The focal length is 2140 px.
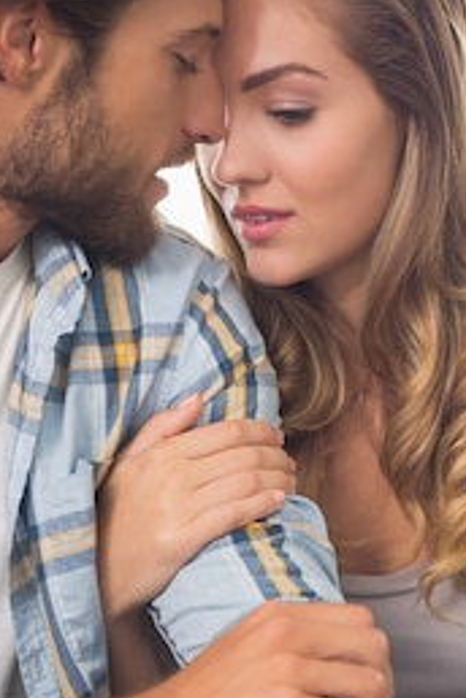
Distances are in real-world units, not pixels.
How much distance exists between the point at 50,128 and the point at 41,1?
0.36 feet

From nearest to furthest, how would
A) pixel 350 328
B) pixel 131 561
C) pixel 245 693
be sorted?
pixel 245 693, pixel 131 561, pixel 350 328

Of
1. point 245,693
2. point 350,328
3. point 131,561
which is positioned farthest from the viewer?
point 350,328

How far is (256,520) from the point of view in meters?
1.70

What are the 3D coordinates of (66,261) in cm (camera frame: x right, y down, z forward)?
(-14, -8, 186)

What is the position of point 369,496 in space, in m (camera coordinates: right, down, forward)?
(0.13, 0.14, 2.01)

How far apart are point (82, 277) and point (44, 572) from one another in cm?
26

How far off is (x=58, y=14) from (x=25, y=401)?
0.33m

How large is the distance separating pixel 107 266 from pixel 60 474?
0.67 feet

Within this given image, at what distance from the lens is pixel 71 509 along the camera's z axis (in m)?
1.77

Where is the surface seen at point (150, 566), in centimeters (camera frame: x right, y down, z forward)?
(-7, 18, 174)

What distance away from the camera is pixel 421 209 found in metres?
2.04

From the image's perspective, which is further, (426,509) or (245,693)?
(426,509)

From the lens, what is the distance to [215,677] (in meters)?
1.45

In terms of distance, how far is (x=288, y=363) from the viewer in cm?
205

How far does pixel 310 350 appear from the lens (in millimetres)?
2050

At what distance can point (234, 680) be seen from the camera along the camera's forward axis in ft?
4.72

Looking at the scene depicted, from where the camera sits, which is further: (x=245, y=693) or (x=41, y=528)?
(x=41, y=528)

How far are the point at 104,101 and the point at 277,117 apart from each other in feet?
0.63

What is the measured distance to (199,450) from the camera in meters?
1.77

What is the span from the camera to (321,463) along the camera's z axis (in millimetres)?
2032

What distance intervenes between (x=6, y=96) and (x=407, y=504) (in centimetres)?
52
